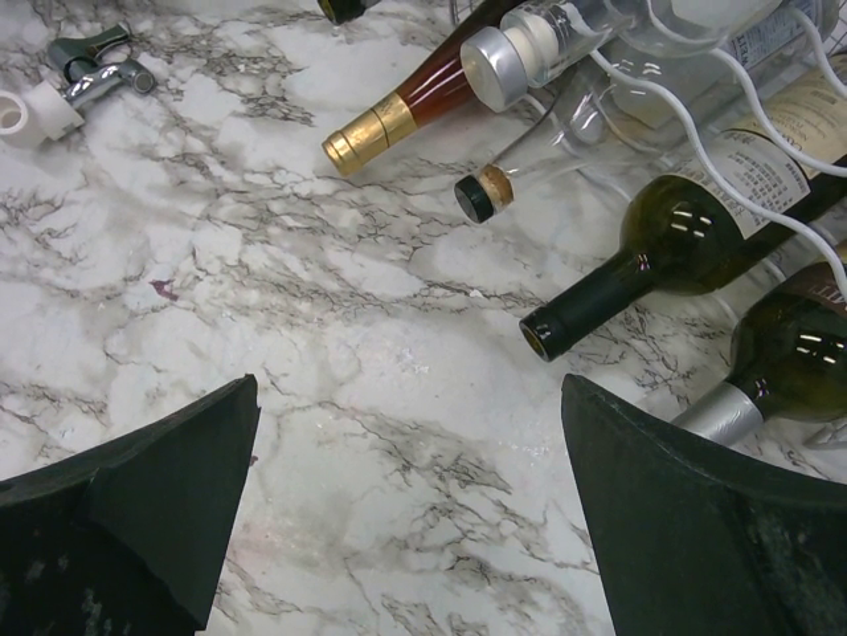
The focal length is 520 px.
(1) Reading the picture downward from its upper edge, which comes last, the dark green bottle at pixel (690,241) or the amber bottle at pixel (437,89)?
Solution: the dark green bottle
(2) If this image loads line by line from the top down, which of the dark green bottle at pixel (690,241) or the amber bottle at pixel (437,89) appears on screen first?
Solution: the amber bottle
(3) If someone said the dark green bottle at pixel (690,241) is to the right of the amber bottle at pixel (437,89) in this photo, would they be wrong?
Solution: no
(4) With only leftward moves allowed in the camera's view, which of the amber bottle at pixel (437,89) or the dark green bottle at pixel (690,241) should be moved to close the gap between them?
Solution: the dark green bottle
